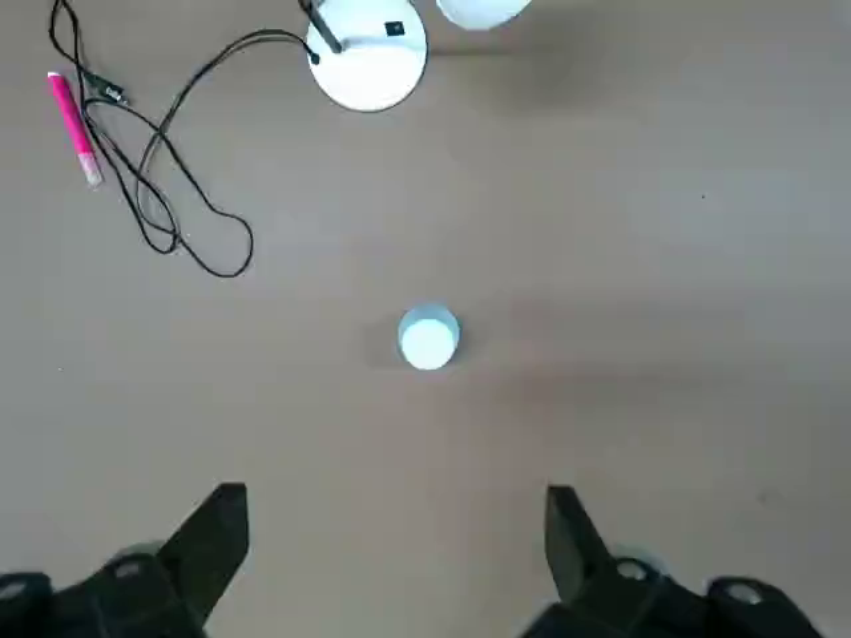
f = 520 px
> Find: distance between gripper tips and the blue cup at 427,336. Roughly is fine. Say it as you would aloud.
Sixteen inches.
